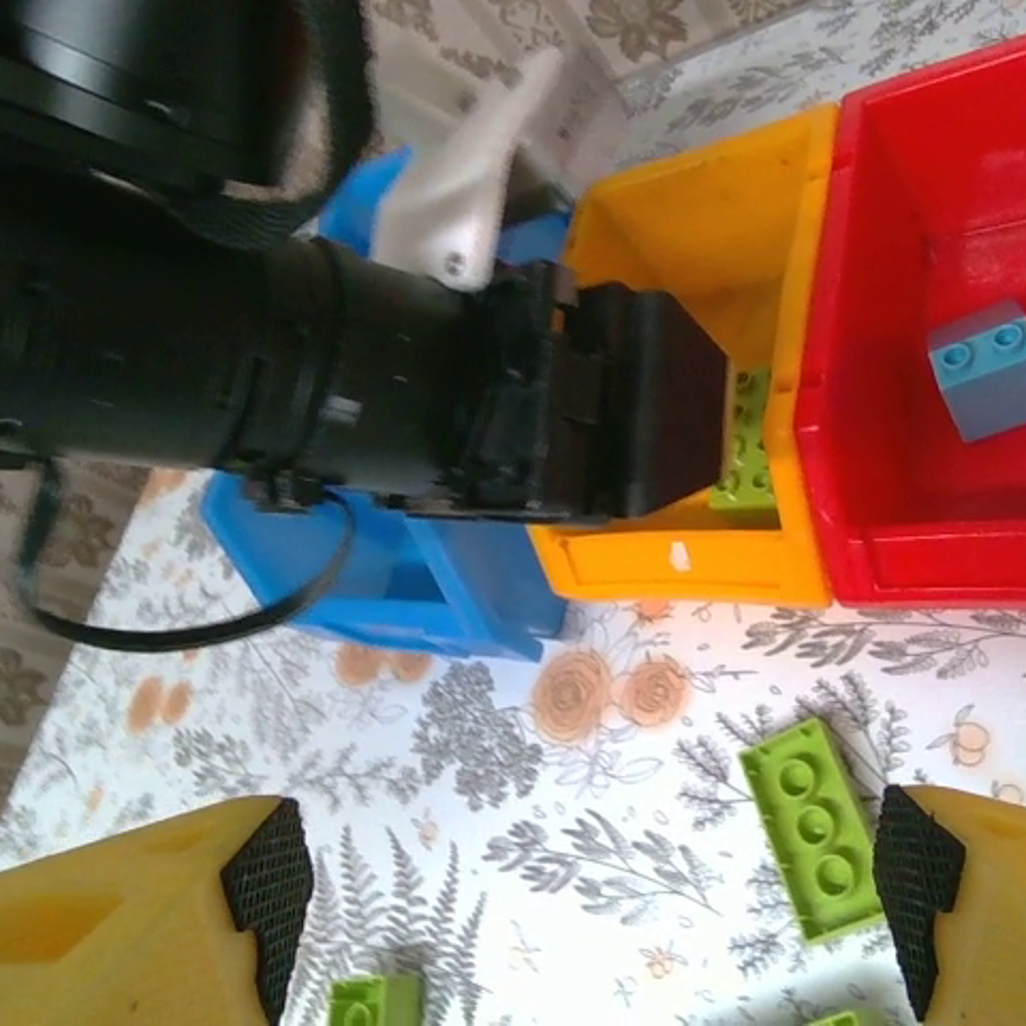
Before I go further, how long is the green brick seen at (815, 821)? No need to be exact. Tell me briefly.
It's about 6 cm long.
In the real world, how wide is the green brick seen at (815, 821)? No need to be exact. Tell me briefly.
About 3 cm across.
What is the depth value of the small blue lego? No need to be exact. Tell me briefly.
27 cm.
